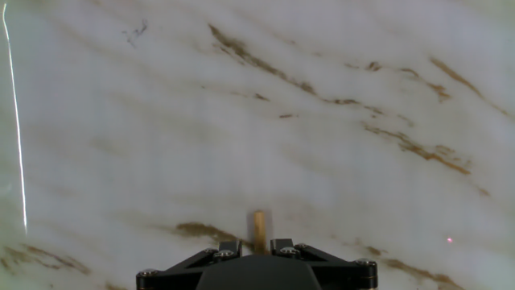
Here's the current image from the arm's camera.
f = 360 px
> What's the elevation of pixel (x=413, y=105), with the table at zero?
0.000 meters
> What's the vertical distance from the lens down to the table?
0.285 meters
